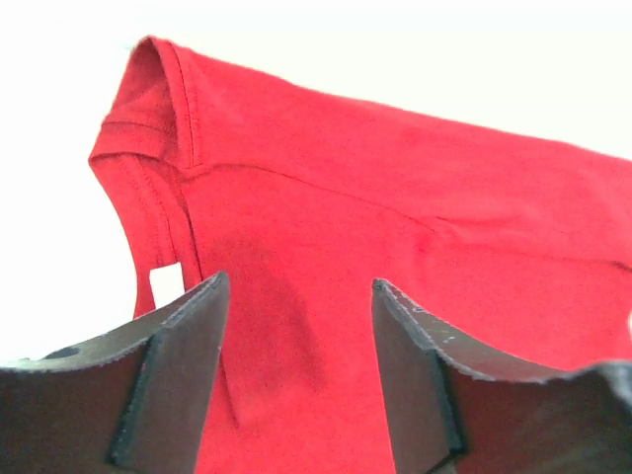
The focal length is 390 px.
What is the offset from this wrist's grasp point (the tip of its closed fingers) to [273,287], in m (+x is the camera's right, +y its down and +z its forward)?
(-0.024, 0.017, 0.130)

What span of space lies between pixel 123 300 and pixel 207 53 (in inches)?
6.82

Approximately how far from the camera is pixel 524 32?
1.377ft

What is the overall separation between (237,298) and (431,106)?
24.8 centimetres

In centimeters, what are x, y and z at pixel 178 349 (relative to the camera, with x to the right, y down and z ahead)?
(-3.5, 2.8, 9.8)

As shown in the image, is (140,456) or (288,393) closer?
(140,456)

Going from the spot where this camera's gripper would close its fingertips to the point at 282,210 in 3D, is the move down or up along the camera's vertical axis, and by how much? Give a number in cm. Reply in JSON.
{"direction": "up", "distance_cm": 3.9}

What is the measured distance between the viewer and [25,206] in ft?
0.712

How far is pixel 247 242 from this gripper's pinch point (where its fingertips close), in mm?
130

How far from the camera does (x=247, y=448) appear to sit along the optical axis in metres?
0.272

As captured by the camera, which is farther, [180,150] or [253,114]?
[253,114]

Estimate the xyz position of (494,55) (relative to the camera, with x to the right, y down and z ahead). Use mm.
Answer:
(186, -191, 397)

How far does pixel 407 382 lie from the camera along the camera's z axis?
9.4 centimetres

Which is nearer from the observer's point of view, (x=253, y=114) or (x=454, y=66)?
(x=253, y=114)

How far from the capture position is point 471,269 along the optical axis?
373 millimetres

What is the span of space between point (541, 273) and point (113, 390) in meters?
0.459

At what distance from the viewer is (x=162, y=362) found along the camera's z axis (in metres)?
0.088

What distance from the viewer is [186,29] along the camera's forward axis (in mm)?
257

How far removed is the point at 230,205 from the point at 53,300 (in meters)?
0.119

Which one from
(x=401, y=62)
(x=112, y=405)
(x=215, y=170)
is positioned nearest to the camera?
(x=112, y=405)

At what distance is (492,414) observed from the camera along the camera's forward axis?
0.051 meters

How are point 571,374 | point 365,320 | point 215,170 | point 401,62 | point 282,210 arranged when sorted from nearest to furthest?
point 571,374 < point 215,170 < point 282,210 < point 365,320 < point 401,62

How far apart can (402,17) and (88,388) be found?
0.375 meters

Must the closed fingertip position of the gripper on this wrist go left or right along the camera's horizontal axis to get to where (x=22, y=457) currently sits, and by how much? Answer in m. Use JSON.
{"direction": "left", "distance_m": 0.034}

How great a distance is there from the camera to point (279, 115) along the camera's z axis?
0.914 ft

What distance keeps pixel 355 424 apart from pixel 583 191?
1.233ft

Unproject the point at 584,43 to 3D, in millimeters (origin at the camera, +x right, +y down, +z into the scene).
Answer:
(333, -242, 472)
